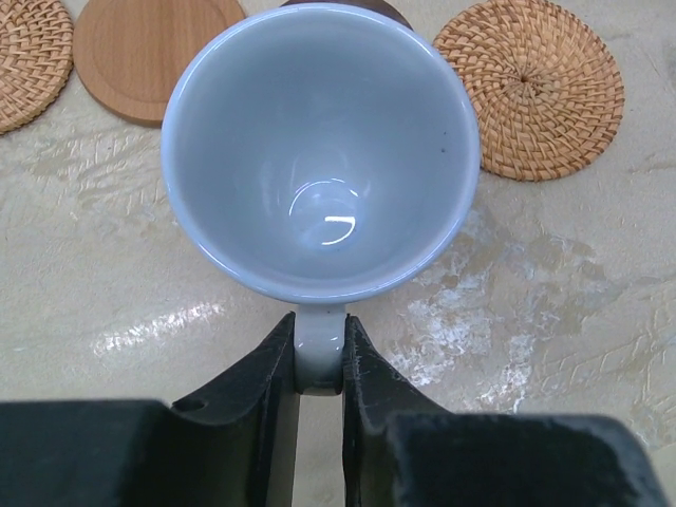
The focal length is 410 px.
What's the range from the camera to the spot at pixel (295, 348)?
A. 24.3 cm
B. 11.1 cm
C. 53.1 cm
B.
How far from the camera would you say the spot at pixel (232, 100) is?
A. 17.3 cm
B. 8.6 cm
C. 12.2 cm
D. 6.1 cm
C.
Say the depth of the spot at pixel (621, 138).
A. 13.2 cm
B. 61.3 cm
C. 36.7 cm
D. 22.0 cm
D.
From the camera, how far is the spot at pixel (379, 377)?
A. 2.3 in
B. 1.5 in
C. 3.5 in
C.
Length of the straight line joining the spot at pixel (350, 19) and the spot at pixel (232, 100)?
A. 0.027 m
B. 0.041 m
B.
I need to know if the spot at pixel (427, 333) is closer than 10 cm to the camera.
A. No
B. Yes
A.
